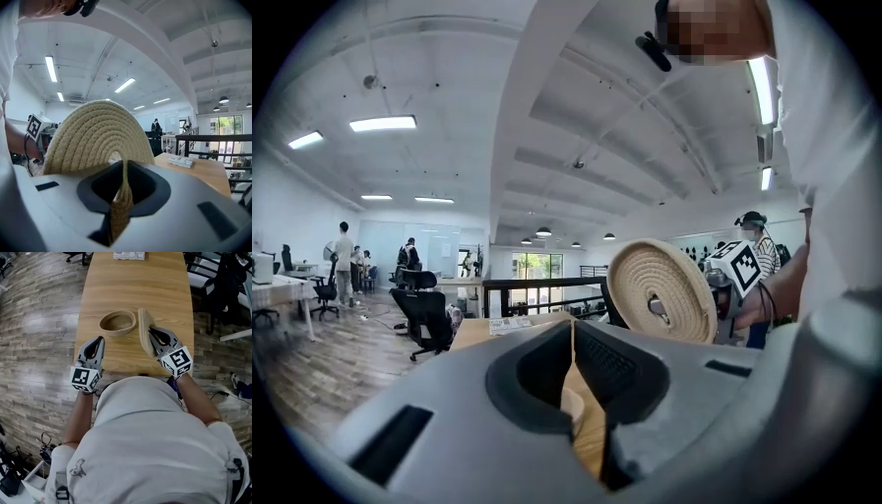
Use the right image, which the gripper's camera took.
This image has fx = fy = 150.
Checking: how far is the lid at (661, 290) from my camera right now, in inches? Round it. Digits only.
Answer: 7
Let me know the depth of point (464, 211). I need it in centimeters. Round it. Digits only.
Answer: 468
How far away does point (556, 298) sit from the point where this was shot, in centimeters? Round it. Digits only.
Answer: 666
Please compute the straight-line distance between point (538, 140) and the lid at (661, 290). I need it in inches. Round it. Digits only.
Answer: 138
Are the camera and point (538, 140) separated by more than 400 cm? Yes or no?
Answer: No.
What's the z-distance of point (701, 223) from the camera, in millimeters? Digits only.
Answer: 4124
